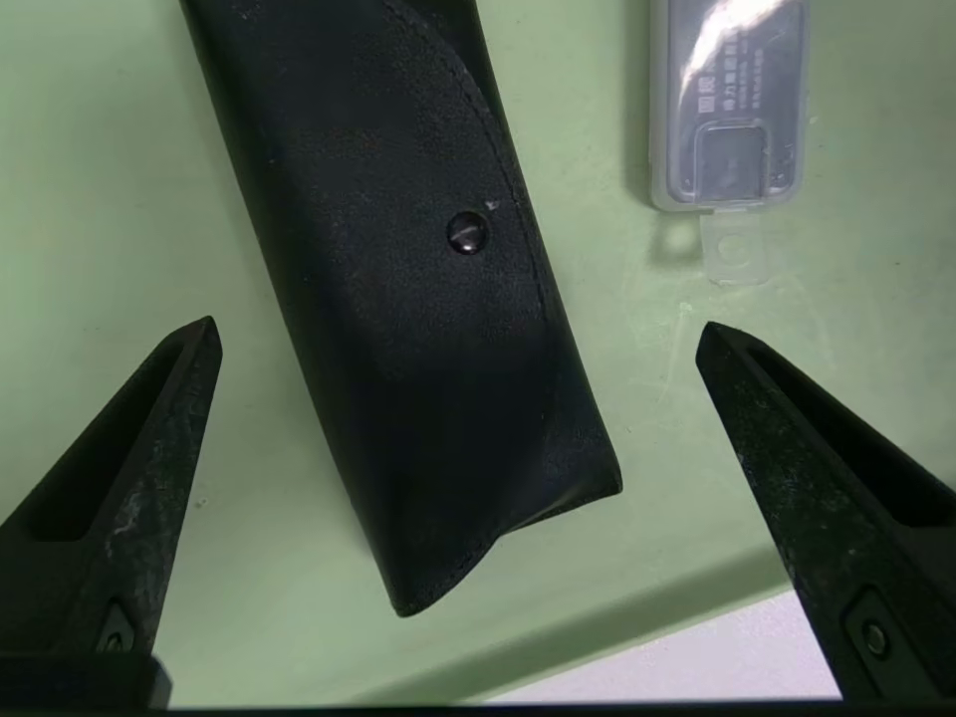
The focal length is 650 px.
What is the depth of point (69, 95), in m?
0.19
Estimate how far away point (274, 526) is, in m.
0.20
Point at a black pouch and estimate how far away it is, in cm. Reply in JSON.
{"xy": [415, 299], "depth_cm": 15.5}
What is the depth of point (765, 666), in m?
0.20
